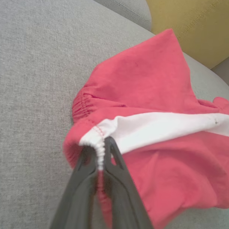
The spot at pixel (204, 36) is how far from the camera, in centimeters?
63.8 cm

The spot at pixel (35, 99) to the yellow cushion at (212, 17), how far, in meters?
0.640 m

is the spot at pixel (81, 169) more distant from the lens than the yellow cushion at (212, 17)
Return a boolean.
false

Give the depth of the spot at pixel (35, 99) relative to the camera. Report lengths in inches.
5.6 in

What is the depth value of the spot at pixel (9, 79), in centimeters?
13.8 cm

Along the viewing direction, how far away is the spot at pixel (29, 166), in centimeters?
11.7 cm

